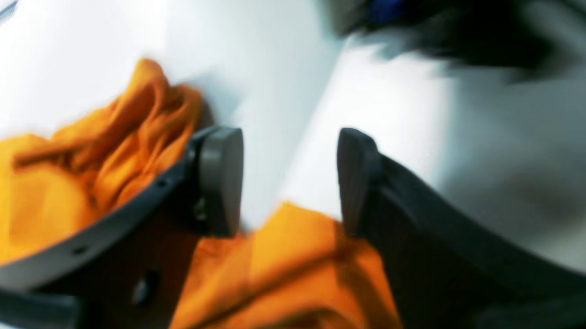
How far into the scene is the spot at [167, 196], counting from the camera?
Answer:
7.3 cm or so.
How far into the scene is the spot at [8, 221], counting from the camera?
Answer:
25.1 cm or so.
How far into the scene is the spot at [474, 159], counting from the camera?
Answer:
19.1 cm or so.
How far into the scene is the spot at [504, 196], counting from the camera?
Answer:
18.1 cm or so.
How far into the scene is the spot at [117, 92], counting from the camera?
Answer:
28.0 cm or so.
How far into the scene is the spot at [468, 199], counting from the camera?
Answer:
18.4 cm or so.
